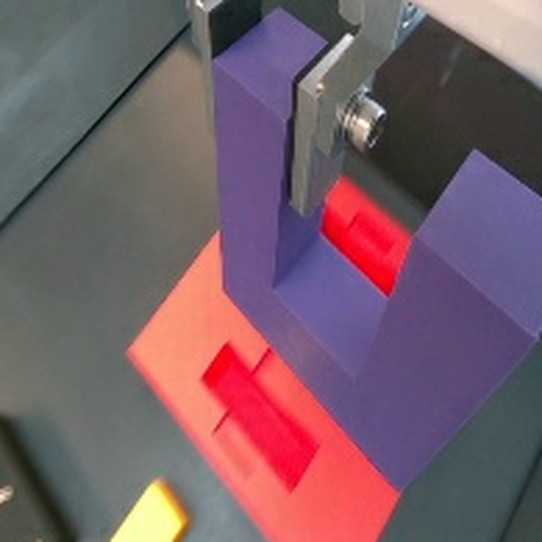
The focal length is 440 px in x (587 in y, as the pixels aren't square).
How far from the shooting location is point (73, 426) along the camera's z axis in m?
0.42

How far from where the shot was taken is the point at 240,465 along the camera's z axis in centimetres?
36.1

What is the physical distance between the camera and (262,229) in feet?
0.50

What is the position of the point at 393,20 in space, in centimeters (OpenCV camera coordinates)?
(2.8, -4.3, 9.9)

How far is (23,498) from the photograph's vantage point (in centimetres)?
35.7

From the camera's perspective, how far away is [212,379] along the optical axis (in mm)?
404

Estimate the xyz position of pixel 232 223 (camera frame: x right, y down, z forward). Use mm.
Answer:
(-15, -14, 165)

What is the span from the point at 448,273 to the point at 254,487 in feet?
0.93

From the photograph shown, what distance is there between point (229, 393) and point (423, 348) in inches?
12.29

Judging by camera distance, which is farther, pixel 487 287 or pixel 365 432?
pixel 365 432

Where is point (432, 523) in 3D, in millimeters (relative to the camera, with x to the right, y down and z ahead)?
(139, 164, 390)

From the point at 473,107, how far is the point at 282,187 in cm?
32.0

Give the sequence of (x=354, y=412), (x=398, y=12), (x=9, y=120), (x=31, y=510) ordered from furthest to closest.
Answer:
1. (x=9, y=120)
2. (x=31, y=510)
3. (x=354, y=412)
4. (x=398, y=12)

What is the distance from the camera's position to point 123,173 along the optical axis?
50.4cm

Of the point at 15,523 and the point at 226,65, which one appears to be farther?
the point at 15,523

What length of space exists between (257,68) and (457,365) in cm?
8.3

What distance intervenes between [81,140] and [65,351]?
20.1 centimetres

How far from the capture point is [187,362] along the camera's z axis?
38.2 cm

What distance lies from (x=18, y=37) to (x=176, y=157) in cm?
20.7

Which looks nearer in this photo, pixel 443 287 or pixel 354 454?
pixel 443 287

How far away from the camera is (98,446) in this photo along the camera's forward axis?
415 mm

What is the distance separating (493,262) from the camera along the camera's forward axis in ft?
0.33

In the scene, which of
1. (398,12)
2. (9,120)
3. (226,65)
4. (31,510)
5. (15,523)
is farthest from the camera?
(9,120)
